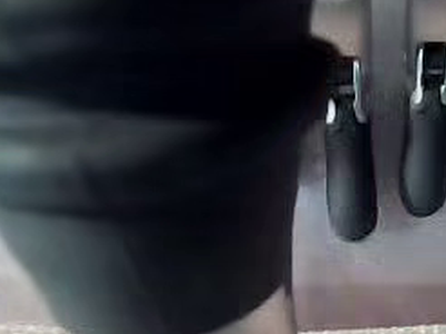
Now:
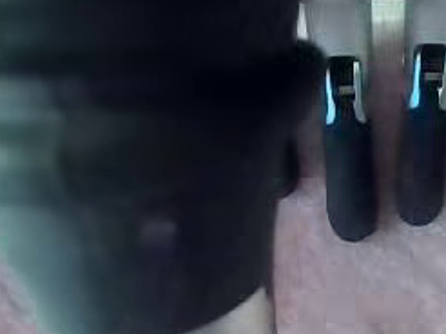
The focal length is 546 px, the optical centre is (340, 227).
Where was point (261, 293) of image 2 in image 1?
on the gripper
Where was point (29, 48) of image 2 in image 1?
on the gripper
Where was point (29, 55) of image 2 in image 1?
on the gripper
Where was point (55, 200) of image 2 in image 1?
on the gripper
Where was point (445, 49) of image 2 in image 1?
on the gripper
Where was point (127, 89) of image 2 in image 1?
on the gripper
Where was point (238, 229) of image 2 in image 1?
on the gripper
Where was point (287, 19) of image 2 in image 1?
on the gripper
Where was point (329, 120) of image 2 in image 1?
on the gripper
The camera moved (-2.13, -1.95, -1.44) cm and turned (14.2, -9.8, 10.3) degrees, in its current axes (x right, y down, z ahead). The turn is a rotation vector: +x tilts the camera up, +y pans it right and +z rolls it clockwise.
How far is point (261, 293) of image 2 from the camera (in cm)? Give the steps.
In image 1: it moves with the camera, so can't triangulate
Estimated depth ≈ 7.2 cm
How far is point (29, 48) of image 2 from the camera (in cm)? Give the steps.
In image 1: it moves with the camera, so can't triangulate
Estimated depth ≈ 4.5 cm
